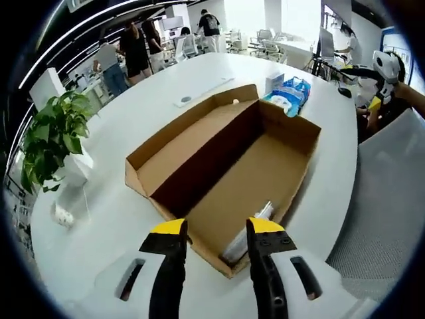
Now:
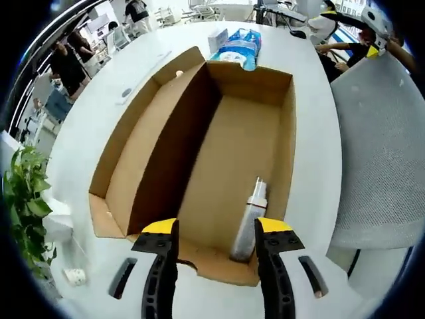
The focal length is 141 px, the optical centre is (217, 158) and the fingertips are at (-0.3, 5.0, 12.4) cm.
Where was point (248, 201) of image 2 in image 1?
[254, 215]
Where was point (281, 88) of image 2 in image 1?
[310, 137]
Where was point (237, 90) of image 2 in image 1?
[276, 130]
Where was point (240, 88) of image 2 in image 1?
[279, 129]
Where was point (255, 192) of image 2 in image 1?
[263, 211]
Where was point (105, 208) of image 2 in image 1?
[136, 176]
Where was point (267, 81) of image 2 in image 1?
[301, 129]
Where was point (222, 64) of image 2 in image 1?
[270, 106]
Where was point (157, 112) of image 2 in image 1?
[210, 125]
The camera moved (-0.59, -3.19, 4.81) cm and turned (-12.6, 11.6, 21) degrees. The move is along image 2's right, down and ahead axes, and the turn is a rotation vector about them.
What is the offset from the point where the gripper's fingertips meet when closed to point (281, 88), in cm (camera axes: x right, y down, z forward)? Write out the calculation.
Same point in image 1: (310, 137)
Lens distortion: too large to triangulate
Depth ≈ 20.6 cm
Right of the camera ≈ 11.3 cm
Down from the camera ≈ -12.4 cm
From the fingertips = (right, down, depth) - fingertips = (11.3, -12.4, 20.6) - (-0.3, 5.0, 12.4) = (11.6, -17.4, 8.2) cm
Between the fingers? no
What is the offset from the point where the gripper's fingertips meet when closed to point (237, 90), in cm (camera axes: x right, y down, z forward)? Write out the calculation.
Same point in image 1: (276, 130)
Lens distortion: small
Corrected for the turn = (276, 130) rotated by (12.6, -11.6, -21) degrees = (229, 84)
Shift in x = 229 - 237 = -8 px, too small to triangulate
Depth ≈ 24.9 cm
Right of the camera ≈ 3.8 cm
Down from the camera ≈ -13.3 cm
From the fingertips = (right, down, depth) - fingertips = (3.8, -13.3, 24.9) - (-0.3, 5.0, 12.4) = (4.1, -18.3, 12.5) cm
Between the fingers? no
